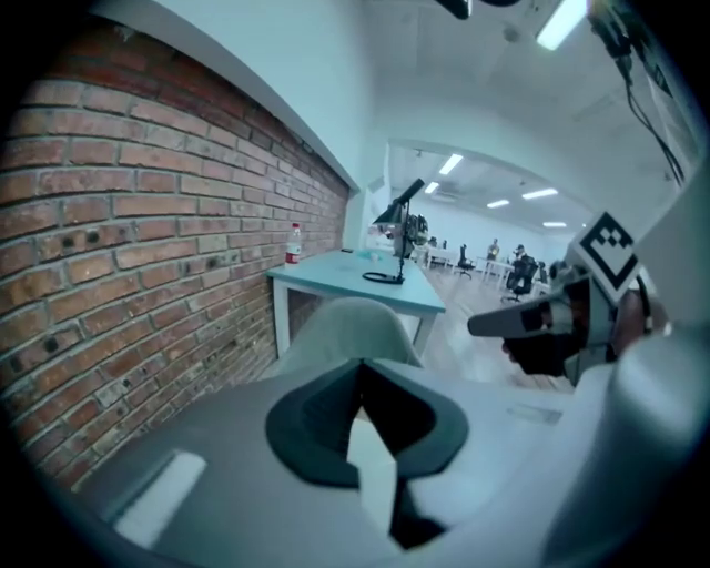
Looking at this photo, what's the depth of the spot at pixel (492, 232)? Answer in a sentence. The distance between the lens and the spot at pixel (492, 232) is 205 inches.
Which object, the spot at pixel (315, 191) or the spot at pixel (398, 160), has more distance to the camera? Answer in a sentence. In terms of distance to the camera, between the spot at pixel (315, 191) and the spot at pixel (398, 160) the larger belongs to the spot at pixel (398, 160).
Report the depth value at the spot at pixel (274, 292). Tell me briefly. The spot at pixel (274, 292) sits 31 inches from the camera.
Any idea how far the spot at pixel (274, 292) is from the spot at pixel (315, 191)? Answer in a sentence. The estimated distance from the spot at pixel (315, 191) to the spot at pixel (274, 292) is 28 inches.
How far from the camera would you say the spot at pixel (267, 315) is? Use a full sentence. The distance from the camera to the spot at pixel (267, 315) comes out to 31 inches.
